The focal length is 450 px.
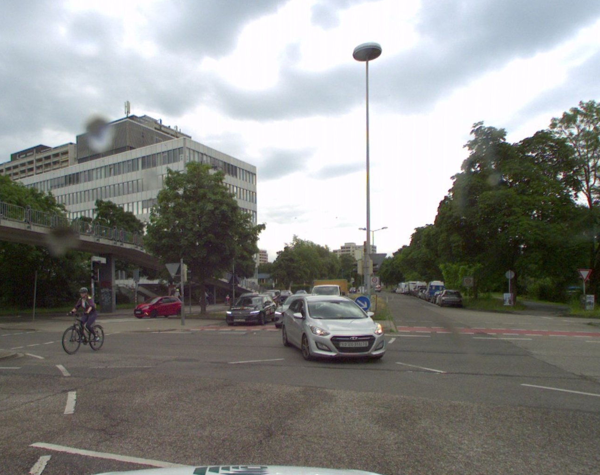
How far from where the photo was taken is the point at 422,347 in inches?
505

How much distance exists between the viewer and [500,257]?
1537 inches

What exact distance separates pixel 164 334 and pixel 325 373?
1010cm

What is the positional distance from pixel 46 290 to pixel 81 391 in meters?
37.0

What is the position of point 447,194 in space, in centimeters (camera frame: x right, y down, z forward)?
(1193, -332, 4206)

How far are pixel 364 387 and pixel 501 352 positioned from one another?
20.1 ft

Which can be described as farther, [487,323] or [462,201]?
[462,201]

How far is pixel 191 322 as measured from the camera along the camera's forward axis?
2356 cm

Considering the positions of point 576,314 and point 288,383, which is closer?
point 288,383

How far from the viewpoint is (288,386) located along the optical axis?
7.29m

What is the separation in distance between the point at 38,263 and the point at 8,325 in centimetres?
1203

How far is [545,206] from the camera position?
115 ft

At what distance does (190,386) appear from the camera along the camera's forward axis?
701cm

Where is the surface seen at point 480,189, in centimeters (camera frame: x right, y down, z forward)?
(1315, -332, 3793)

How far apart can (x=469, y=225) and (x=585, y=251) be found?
869cm

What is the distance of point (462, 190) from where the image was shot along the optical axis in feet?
128

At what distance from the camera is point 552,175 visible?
121 ft

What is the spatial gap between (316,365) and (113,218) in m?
41.4

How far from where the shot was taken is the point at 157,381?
7.36 meters

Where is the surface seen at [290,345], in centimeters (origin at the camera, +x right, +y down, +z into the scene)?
(-35, 308, 1299)

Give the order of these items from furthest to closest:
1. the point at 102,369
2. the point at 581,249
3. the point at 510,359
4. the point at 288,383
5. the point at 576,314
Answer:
the point at 581,249, the point at 576,314, the point at 510,359, the point at 102,369, the point at 288,383

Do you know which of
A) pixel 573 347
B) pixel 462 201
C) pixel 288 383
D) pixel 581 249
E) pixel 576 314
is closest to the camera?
pixel 288 383
